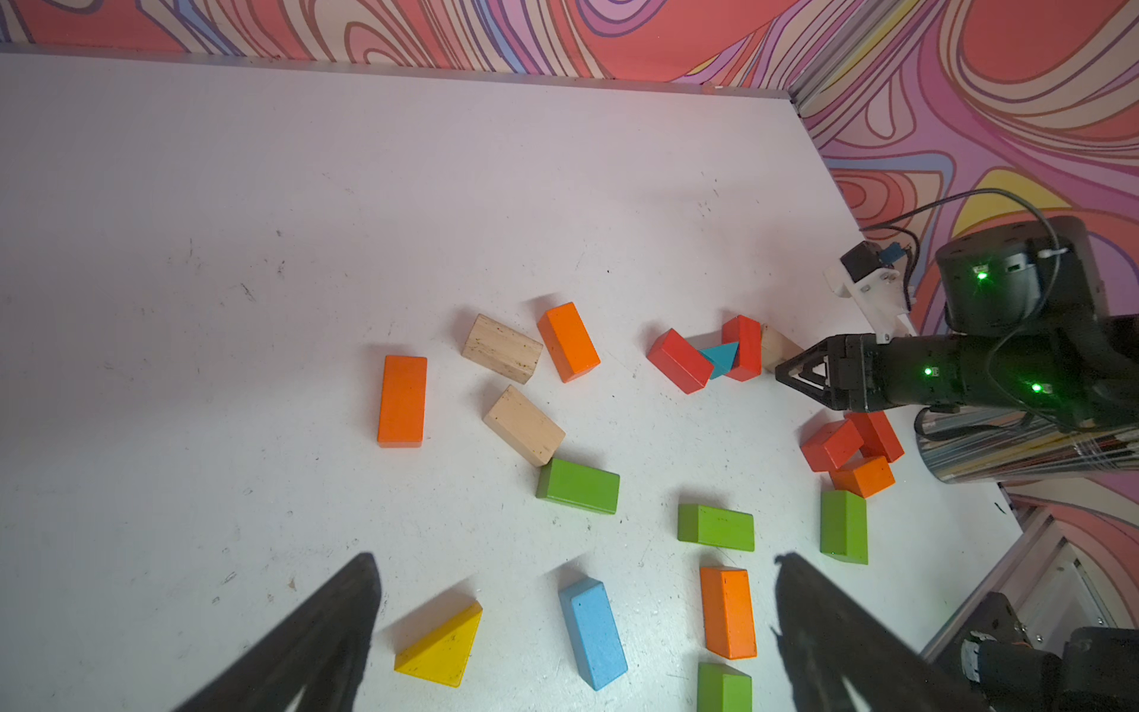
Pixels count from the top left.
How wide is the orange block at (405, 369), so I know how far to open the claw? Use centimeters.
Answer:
Roughly 2.9 cm
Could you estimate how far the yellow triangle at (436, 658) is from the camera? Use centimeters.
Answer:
Roughly 24.7 cm
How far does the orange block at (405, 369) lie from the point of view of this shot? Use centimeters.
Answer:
Roughly 29.3 cm
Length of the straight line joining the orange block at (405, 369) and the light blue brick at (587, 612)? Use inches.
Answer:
Roughly 8.3 in
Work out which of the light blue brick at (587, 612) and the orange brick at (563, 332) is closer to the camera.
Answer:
The light blue brick
